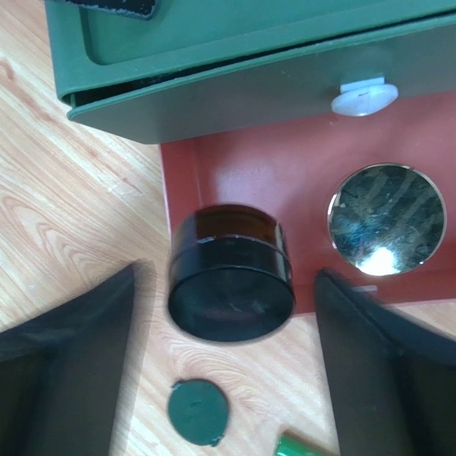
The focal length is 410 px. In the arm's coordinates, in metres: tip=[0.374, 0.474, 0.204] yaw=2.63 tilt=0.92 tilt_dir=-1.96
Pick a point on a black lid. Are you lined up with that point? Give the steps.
Black lid: at (230, 280)
Where the gripper would land if lowered straight down: (226, 273)
Gap right in the picture ~ 0.006 m
Gap up in the picture ~ 0.001 m
Picture right, in the arm's axes = (cos(yaw), sin(yaw)) = (cos(2.63), sin(2.63)) = (-0.872, 0.490)
Picture up, in the arm's axes = (-sin(yaw), cos(yaw)) = (-0.490, -0.872)
Move = gap right * picture right + gap up * picture up = 0.006 * (-0.872, 0.490) + 0.001 * (-0.490, -0.872) = (-0.006, 0.002) m
Goal = tip + move = (0.374, 0.474) + (-0.006, 0.002) = (0.368, 0.476) m
Distance to move = sqrt((-0.006)**2 + 0.002**2) = 0.006 m
Lined up (within 0.02 m)? 0.006 < 0.02, so yes
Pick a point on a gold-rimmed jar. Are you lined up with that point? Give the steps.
Gold-rimmed jar: at (387, 219)
Where the gripper would land if lowered straight down: (226, 273)
Gap right in the picture ~ 0.069 m
Gap up in the picture ~ 0.022 m
Picture right, in the arm's axes = (cos(yaw), sin(yaw)) = (cos(2.63), sin(2.63)) = (-0.872, 0.490)
Picture up, in the arm's axes = (-sin(yaw), cos(yaw)) = (-0.490, -0.872)
Move = gap right * picture right + gap up * picture up = 0.069 * (-0.872, 0.490) + 0.022 * (-0.490, -0.872) = (-0.071, 0.015) m
Goal = tip + move = (0.374, 0.474) + (-0.071, 0.015) = (0.303, 0.489) m
Distance to move = sqrt((-0.071)**2 + 0.015**2) = 0.073 m
Lined up (within 0.02 m)? 0.073 >= 0.02, so no
